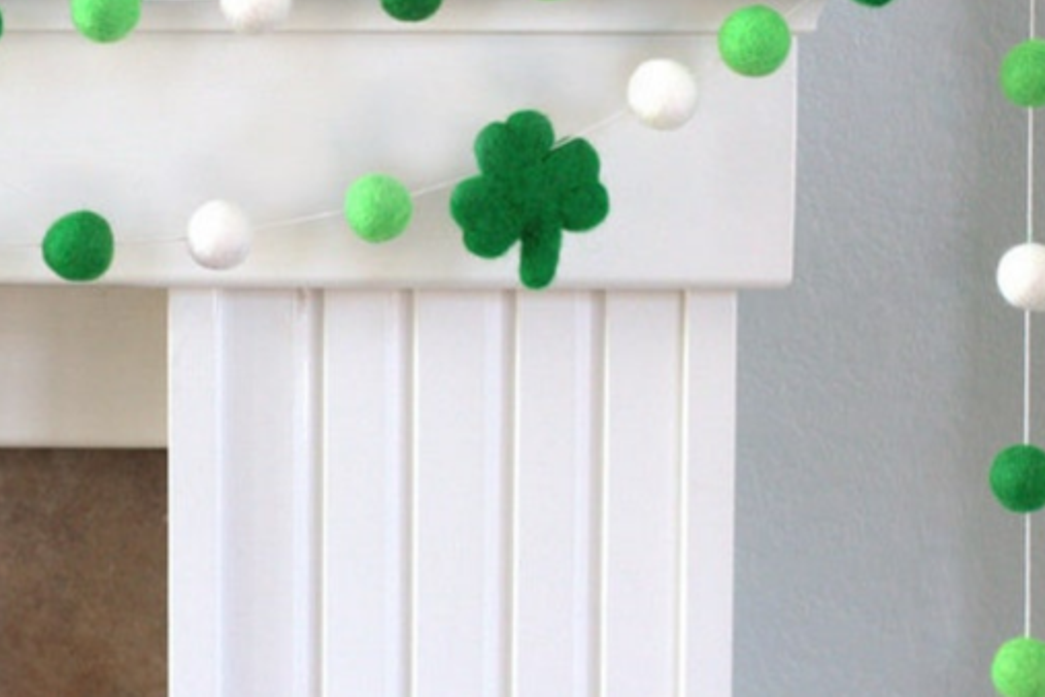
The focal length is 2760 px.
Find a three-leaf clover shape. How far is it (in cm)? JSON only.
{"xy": [528, 194], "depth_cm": 87.2}
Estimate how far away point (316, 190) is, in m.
0.908
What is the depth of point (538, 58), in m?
0.902
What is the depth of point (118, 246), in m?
0.911
